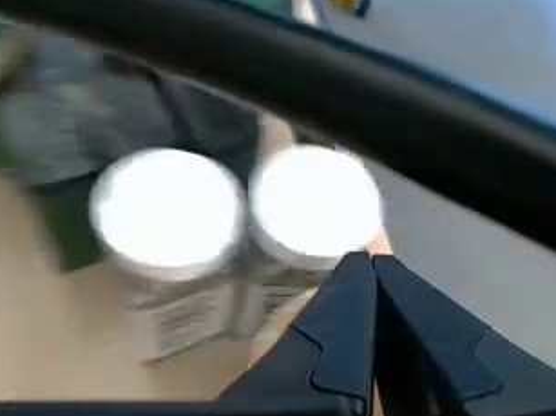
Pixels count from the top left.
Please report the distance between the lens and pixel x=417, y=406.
7 cm
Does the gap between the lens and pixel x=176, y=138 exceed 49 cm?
No
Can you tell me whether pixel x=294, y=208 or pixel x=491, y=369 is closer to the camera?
Pixel x=491, y=369
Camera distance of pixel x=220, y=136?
24 cm
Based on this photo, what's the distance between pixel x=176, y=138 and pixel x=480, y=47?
158 cm
